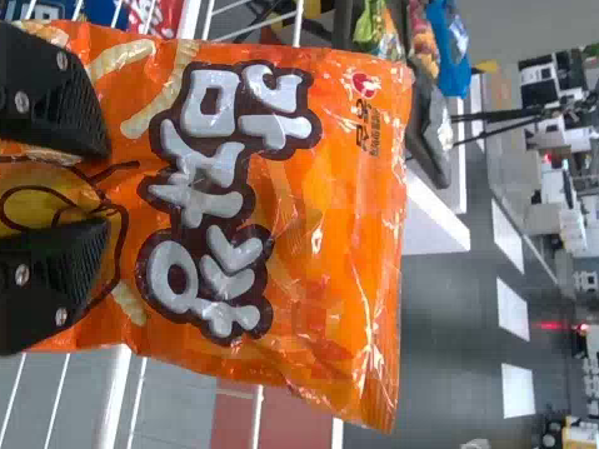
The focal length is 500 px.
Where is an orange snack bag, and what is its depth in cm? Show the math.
Location: (248, 189)
Edges: (127, 344), (160, 40)
Size in the image = sqrt((160 - 127)^2 + (344 - 40)^2) = 306 px
Physical size: about 10.4 cm
Distance = focal length * physical size / size in the image = 500 * 10.4 / 306 = 17.0 cm
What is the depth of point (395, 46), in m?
1.11
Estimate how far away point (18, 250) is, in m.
0.13
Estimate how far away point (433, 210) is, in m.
1.82
